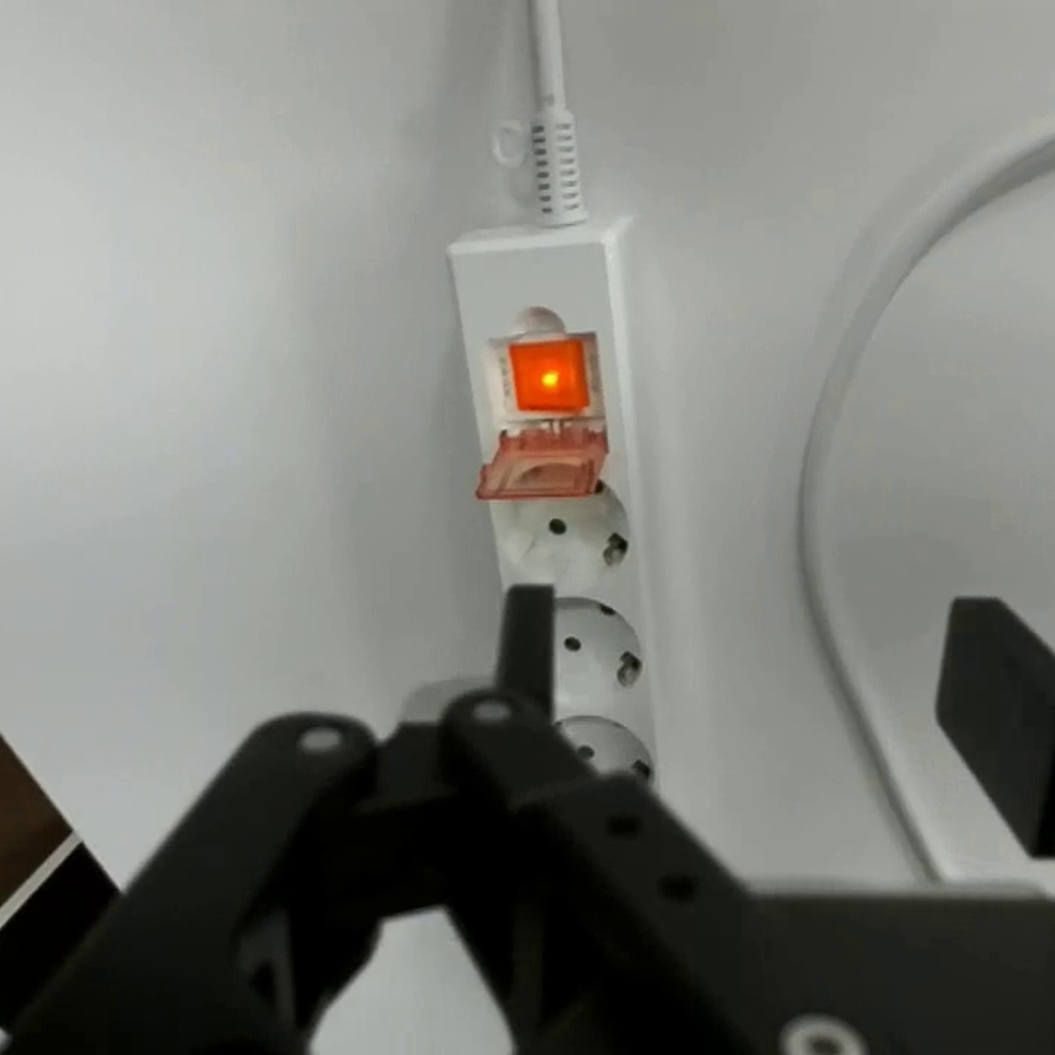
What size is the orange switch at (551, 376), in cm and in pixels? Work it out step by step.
Physical size: about 2.1 cm
Endpoints: (514, 380), (587, 373)
Size in pixels = sqrt((587 - 514)^2 + (380 - 373)^2) = 73 px
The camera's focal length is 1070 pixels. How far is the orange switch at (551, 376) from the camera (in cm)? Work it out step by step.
Distance from the camera = focal length * physical size / size in pixels = 1070 * 2.1 / 73 = 30.8 cm
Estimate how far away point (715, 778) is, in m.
0.40
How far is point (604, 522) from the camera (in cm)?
31.6
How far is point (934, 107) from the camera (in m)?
0.29
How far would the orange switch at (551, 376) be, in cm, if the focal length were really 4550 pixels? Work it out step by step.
Distance from the camera = focal length * physical size / size in pixels = 4550 * 2.1 / 73 = 130.9 cm
